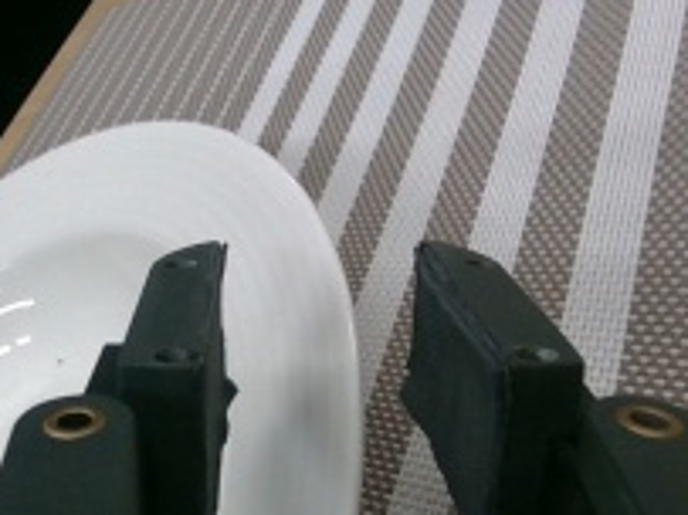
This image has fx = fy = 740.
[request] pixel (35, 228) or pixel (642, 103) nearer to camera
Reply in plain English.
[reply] I'd say pixel (642, 103).
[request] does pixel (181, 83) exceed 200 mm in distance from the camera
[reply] Yes
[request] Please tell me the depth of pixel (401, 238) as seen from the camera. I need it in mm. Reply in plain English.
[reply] It's 170 mm away.
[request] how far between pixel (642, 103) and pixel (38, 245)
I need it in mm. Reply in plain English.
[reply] Around 153 mm, point to point.
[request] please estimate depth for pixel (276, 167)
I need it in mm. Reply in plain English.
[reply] I'd estimate 138 mm.
